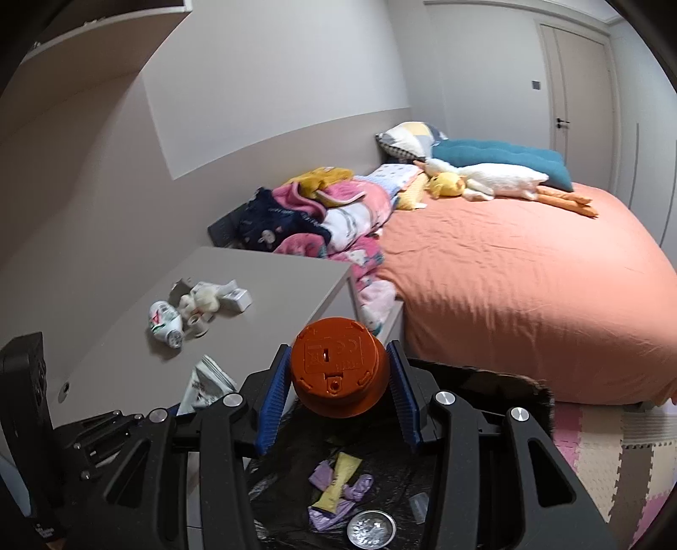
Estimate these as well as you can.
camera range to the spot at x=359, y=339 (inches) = 4.0
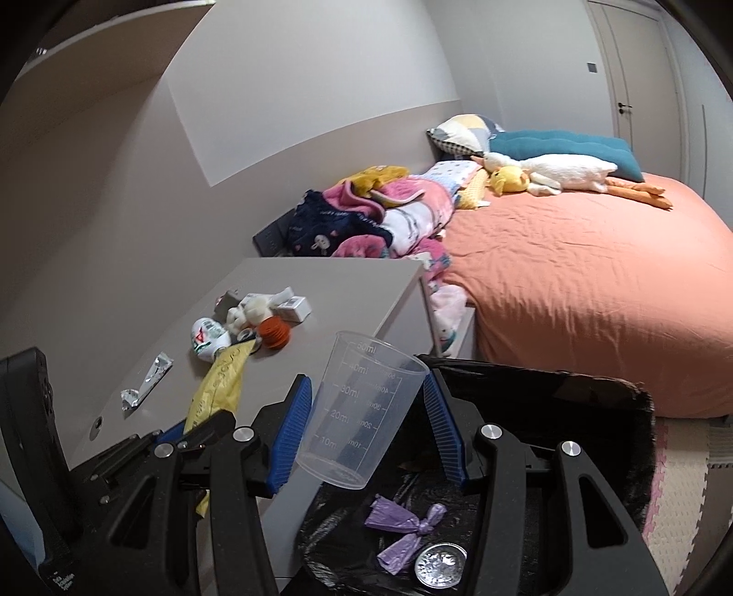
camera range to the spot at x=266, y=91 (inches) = 24.4
